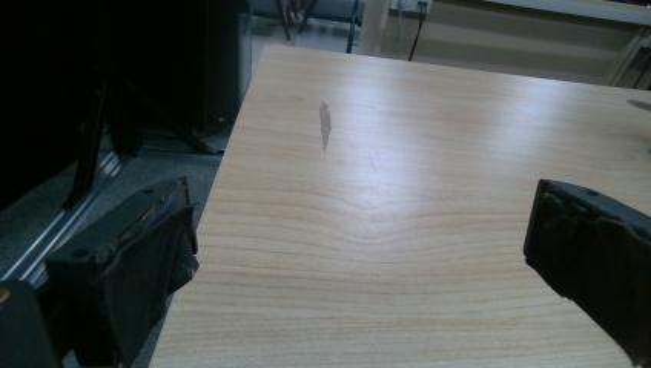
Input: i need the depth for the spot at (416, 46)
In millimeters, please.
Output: 1219 mm
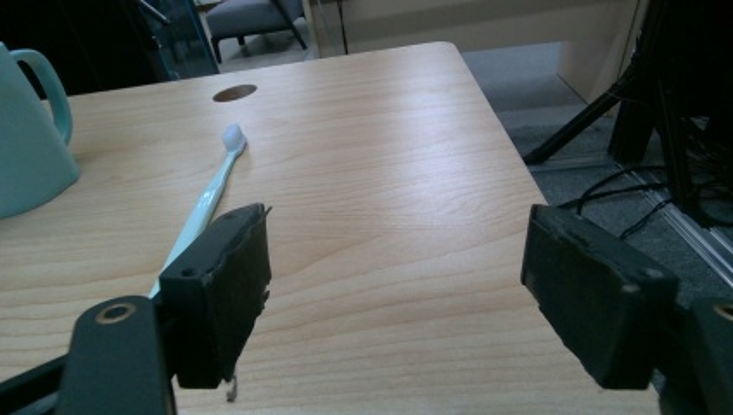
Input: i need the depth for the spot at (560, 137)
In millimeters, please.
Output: 1276 mm
